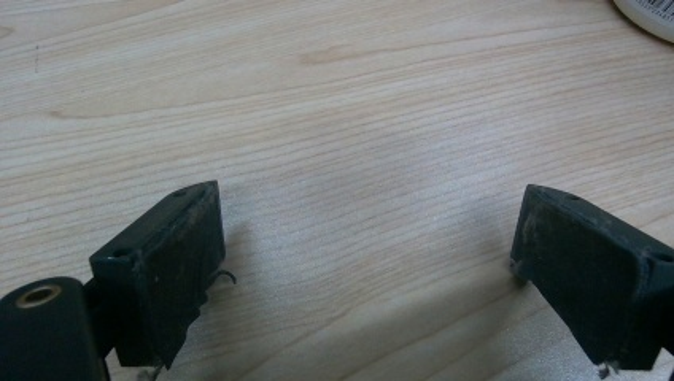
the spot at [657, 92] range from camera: 13.4 cm.
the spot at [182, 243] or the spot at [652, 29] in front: The spot at [182, 243].
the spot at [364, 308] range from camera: 10.0 cm.
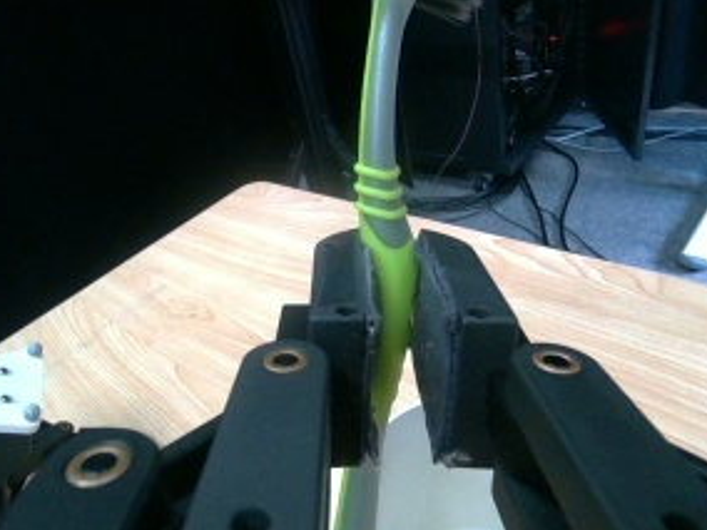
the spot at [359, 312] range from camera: 7.8 cm.
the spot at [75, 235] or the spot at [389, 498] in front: The spot at [389, 498].
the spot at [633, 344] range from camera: 34.2 cm.
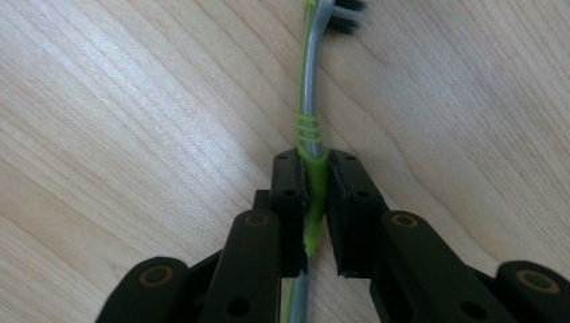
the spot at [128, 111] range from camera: 10.2 cm.
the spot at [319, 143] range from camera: 8.9 cm.
